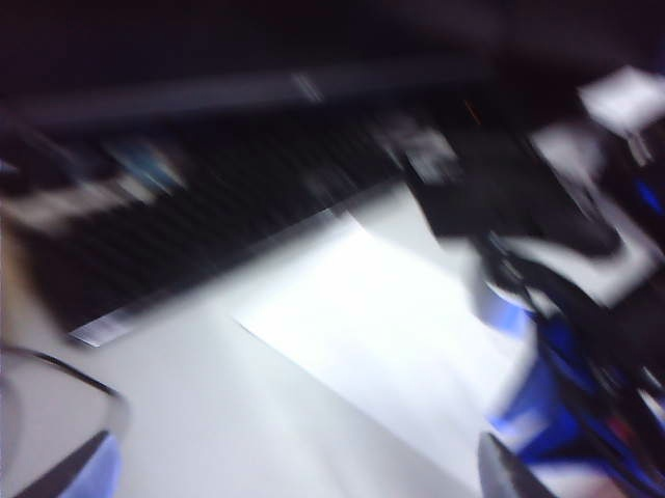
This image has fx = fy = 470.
I want to know how far pixel x=324, y=101 is from pixel x=348, y=385. [cm]
around 32.4 cm
How far is pixel x=407, y=227 to pixel x=627, y=35, in cm?
around 57.5 cm
i need the depth for pixel x=627, y=35
[cm]
around 82.2 cm
What's the distance to pixel x=260, y=58 from the camera position, in cm?
around 47.6 cm
I want to know how far pixel x=549, y=246 is from the camera. [cm]
around 62.4 cm
Tell me the distance from the viewpoint to pixel x=407, y=227. [cm]
around 61.4 cm
What's the depth to pixel x=186, y=369, in cm?
around 41.3 cm
